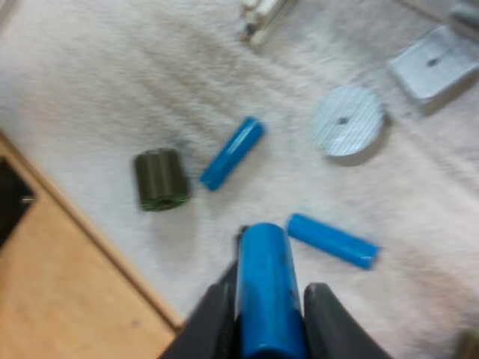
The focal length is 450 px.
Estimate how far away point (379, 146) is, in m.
0.32
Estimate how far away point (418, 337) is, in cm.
28.9
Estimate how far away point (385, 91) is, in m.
0.33
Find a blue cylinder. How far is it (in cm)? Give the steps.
Location: (250, 131)
Endpoints: (206, 186), (258, 121)
Apparent span = √((258 - 206)² + (186 - 121)²) = 83 px
True span ≈ 6.5 cm
Depth = focal length × true span / apparent span = 450 × 6.5 / 83 = 35.2 cm
